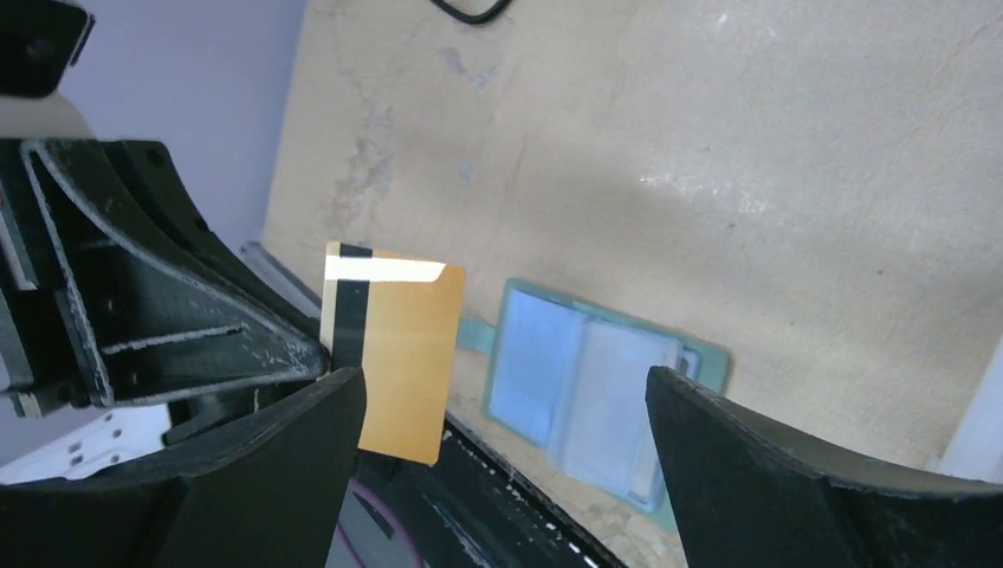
estimated width of the tan-orange credit card = 0.050 meters.
